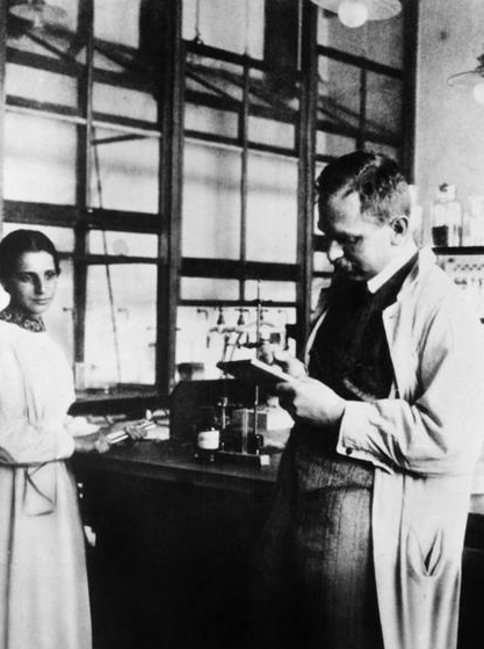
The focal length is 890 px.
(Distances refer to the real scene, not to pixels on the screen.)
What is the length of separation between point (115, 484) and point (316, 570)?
1222mm

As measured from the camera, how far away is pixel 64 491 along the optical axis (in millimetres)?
2661

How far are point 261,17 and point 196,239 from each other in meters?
1.59

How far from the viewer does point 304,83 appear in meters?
5.93

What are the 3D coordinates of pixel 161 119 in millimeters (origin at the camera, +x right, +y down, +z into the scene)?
(-460, -1180, 5095)

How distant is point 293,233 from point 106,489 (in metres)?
3.26

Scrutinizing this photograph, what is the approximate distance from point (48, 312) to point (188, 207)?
1.19 m

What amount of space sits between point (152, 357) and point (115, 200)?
0.93 meters

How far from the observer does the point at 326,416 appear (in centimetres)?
186

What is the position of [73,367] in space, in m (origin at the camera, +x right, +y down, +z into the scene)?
(-0.90, 0.23, 4.74)

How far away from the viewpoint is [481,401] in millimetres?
1839

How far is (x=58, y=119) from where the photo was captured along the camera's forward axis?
4.53m

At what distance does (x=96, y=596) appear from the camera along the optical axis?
3288 mm

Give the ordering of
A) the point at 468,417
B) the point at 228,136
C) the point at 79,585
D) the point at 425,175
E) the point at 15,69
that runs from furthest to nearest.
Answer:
the point at 425,175 → the point at 228,136 → the point at 15,69 → the point at 79,585 → the point at 468,417

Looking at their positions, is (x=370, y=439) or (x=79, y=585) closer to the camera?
(x=370, y=439)

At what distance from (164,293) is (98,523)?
2152 mm

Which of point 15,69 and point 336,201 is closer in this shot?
point 336,201

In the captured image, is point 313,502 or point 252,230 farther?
point 252,230

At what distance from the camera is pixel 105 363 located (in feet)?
16.2

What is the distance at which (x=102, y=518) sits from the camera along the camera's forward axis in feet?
10.3

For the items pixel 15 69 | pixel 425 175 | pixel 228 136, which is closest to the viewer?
pixel 15 69

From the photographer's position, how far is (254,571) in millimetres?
2081

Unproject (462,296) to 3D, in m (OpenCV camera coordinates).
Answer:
(0.48, -0.06, 1.93)
